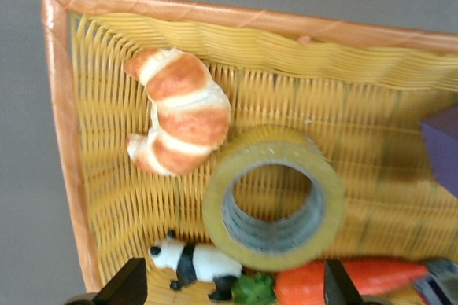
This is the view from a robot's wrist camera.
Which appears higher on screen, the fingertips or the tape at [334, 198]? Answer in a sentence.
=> The tape at [334, 198] is higher in the camera image.
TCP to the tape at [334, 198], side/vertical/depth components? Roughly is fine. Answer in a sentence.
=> Move the gripper 3 inches right, 1 inch up and 3 inches forward.
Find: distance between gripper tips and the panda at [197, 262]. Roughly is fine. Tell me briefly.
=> Approximately 5 inches.
